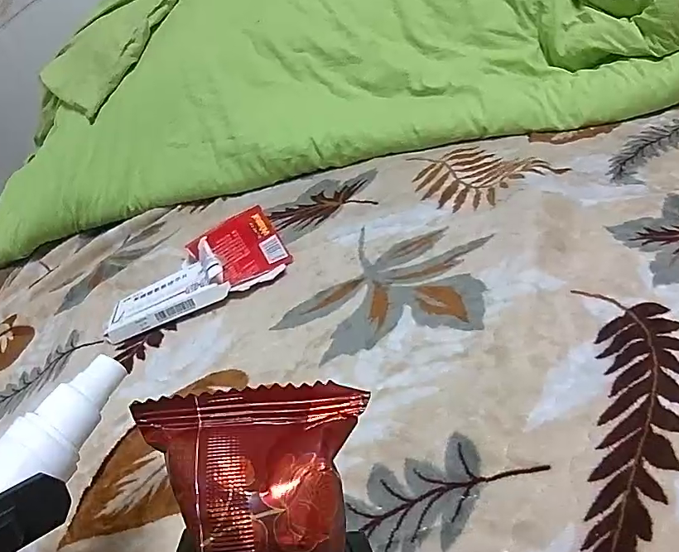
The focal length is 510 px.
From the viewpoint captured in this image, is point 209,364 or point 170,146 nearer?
point 209,364

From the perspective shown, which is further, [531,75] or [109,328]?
[531,75]

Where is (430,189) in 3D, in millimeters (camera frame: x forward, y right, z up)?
(486, 88, 86)

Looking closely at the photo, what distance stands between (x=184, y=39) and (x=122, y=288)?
0.420 metres

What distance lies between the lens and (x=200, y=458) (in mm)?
91

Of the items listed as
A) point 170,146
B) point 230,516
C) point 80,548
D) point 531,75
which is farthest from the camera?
point 170,146

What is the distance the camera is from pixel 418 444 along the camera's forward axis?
0.787ft

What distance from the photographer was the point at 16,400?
407 mm

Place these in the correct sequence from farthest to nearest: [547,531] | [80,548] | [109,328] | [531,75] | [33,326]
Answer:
[531,75]
[33,326]
[109,328]
[80,548]
[547,531]

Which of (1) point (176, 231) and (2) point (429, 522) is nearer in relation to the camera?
(2) point (429, 522)

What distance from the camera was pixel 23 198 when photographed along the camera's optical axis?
71.2 centimetres

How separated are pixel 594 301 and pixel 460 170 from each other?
0.244 m

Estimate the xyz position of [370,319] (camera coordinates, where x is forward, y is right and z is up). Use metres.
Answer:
(0.347, 0.021, -0.029)

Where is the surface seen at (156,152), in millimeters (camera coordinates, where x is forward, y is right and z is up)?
(651, -238, 178)

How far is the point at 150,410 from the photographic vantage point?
100 millimetres

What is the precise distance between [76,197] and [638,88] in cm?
75.6

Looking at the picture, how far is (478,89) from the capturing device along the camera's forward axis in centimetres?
56.4

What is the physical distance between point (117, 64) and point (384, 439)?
2.261ft

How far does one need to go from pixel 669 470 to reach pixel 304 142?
518 millimetres

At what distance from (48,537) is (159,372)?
0.506 ft

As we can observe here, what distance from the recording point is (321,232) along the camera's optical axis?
1.554ft

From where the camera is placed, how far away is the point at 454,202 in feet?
1.483

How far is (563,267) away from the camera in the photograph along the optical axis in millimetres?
327
